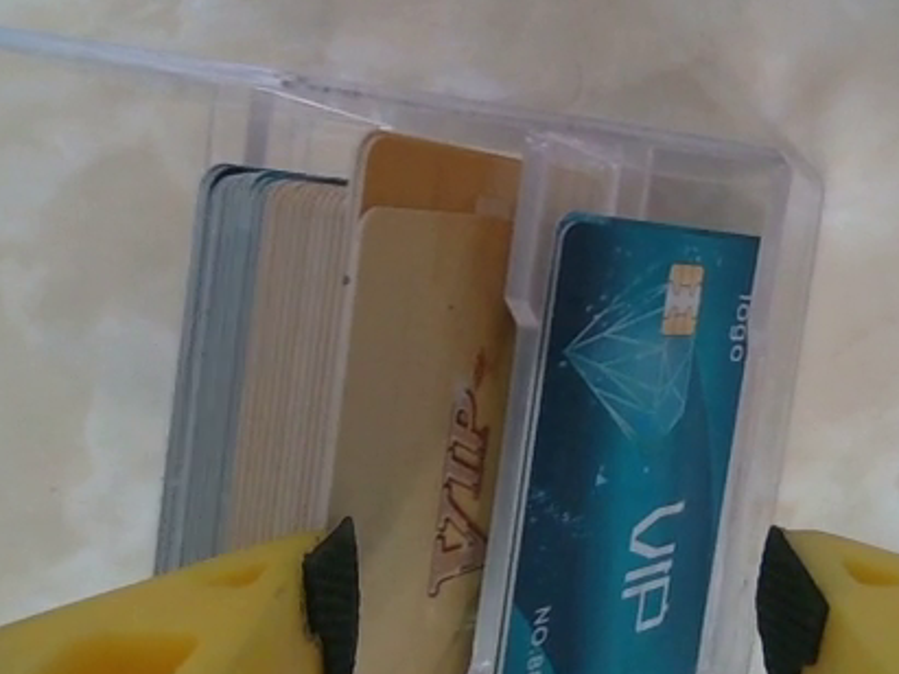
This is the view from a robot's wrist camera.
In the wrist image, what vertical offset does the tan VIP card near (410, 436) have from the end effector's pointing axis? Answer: up by 7 mm
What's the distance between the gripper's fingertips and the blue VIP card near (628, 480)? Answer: 35 mm
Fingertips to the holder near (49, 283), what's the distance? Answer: 121 mm
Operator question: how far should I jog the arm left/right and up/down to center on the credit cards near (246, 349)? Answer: left by 34 mm, up by 21 mm
